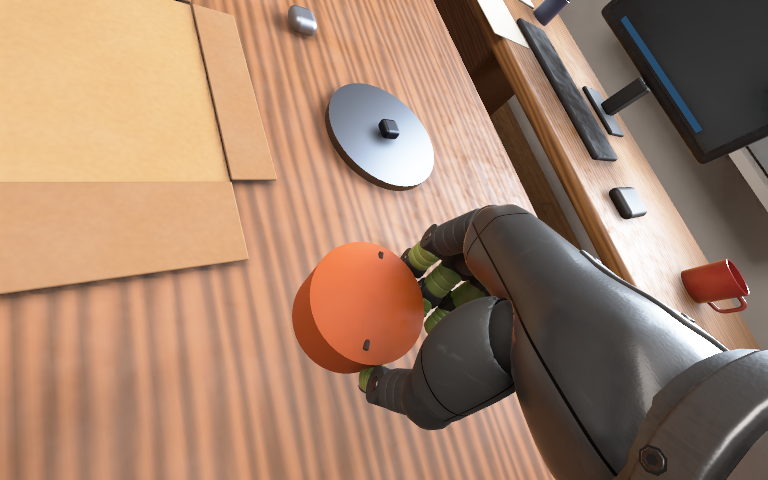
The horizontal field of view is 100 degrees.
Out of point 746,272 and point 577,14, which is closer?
point 746,272

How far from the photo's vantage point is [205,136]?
11.68 inches

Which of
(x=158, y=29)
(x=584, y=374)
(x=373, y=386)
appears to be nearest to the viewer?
(x=584, y=374)

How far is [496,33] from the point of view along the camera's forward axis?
2.914ft

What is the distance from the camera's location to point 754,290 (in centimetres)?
169.2

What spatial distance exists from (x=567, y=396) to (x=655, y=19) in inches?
54.98

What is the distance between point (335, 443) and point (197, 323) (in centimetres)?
14.3

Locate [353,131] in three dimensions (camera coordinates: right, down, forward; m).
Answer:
(-0.037, -0.132, 0.392)

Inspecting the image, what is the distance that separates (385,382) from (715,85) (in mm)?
1290

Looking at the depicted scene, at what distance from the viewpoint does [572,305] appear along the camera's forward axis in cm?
7.6

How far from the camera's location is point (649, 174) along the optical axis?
1.166 meters

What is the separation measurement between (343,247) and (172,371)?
0.517ft

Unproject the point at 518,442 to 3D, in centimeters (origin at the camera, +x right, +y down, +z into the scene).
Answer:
(14.8, 22.2, 35.5)

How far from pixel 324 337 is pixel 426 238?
75 mm

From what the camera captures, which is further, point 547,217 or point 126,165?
point 547,217

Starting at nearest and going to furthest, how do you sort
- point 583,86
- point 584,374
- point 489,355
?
1. point 584,374
2. point 489,355
3. point 583,86

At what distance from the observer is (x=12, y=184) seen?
8.27 inches

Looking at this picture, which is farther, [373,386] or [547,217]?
[547,217]

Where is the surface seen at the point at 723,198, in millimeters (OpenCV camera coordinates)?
(1830, -224, 1745)

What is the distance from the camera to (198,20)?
0.340 meters

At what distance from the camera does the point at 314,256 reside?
1.026 ft

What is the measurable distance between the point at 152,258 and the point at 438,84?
51.6cm

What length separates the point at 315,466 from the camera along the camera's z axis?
24.5cm
